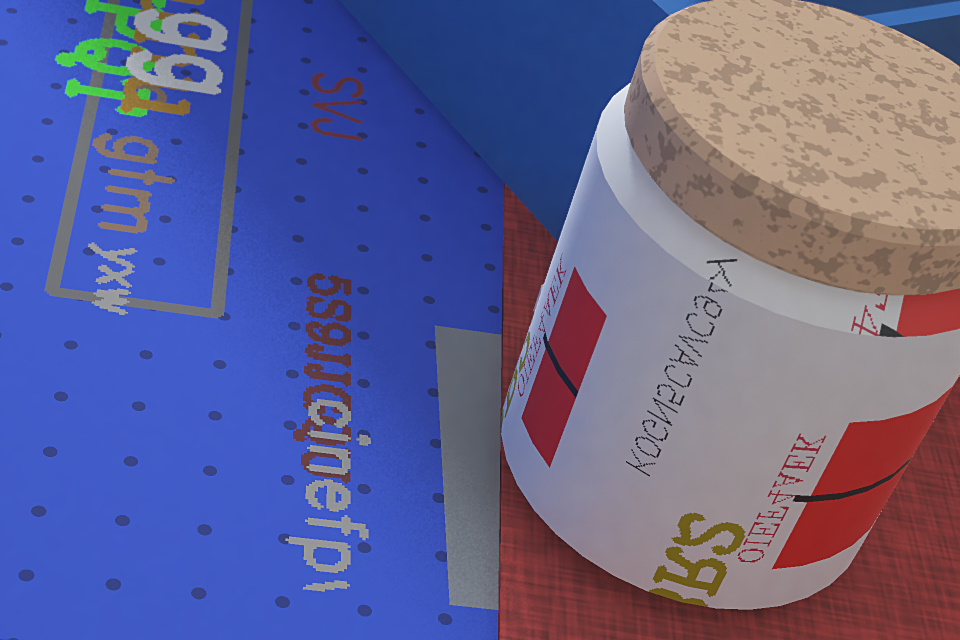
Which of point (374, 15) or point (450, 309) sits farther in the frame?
point (374, 15)

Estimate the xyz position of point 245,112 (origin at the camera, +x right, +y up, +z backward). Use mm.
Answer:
(-63, 55, -440)

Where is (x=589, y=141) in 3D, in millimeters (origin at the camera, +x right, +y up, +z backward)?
(27, 44, -407)

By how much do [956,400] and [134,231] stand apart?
8.19 inches

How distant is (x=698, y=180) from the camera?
0.939ft

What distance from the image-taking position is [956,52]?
16.54 inches

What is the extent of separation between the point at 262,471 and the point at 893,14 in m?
0.189

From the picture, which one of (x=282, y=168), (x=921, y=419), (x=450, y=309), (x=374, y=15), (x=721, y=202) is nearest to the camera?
(x=721, y=202)

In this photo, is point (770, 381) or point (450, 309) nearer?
point (770, 381)

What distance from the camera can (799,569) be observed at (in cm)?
33.2

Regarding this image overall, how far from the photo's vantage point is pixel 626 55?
15.30 inches

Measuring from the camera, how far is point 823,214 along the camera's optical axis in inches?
10.92

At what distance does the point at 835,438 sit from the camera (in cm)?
30.5

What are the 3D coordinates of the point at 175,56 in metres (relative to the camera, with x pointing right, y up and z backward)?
(-0.084, 0.072, -0.452)

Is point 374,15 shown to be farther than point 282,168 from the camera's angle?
Yes

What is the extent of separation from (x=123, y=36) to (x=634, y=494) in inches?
8.48

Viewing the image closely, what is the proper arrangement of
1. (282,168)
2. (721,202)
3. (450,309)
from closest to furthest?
(721,202) < (450,309) < (282,168)

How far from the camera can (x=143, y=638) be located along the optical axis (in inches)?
12.06

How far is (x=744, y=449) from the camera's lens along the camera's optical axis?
0.306 m

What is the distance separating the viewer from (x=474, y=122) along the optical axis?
1.465ft

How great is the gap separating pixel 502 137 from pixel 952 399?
134mm

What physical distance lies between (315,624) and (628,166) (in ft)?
0.348

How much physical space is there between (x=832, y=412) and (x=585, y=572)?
70 millimetres
